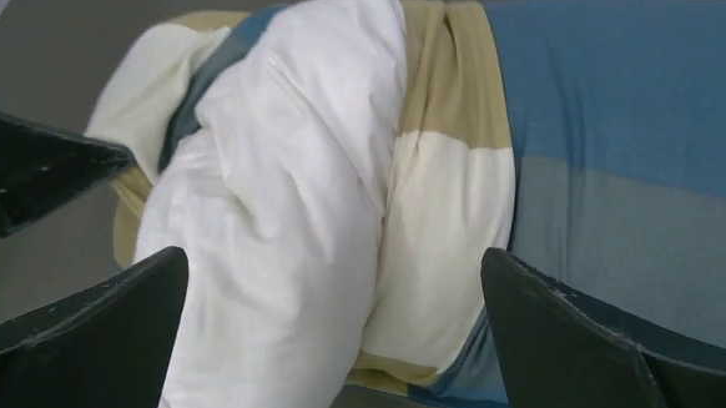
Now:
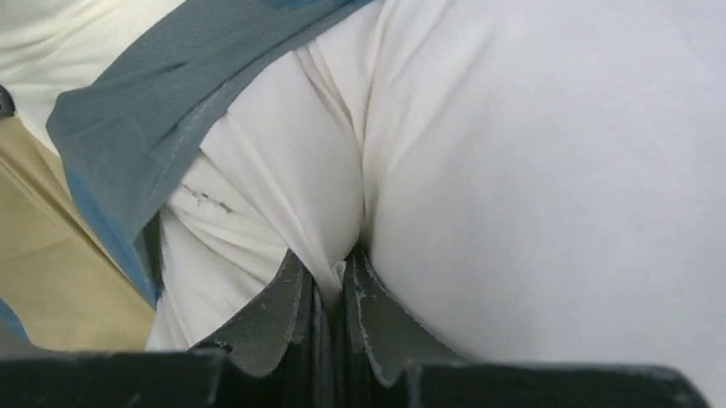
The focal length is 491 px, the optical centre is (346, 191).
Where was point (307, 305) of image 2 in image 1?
on the gripper
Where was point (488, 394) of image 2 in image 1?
on the gripper
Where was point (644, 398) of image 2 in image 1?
on the gripper
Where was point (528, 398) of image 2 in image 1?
on the gripper
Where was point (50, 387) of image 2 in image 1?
on the gripper
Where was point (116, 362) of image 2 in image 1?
on the gripper
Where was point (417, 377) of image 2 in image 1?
on the gripper
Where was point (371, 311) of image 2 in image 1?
on the gripper
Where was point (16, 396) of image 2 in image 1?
on the gripper
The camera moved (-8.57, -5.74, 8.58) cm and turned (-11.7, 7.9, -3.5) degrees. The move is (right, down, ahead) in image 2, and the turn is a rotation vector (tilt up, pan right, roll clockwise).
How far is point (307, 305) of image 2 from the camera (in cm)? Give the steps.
In image 1: it moves with the camera, so can't triangulate
Depth by eye ≈ 9.8 cm
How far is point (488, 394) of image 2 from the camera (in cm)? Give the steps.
In image 1: it moves with the camera, so can't triangulate
Depth by eye ≈ 3.2 cm
